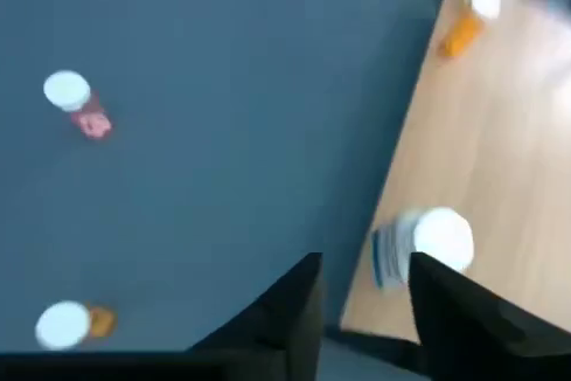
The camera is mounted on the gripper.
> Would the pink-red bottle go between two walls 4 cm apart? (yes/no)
yes
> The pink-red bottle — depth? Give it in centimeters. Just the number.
25.8
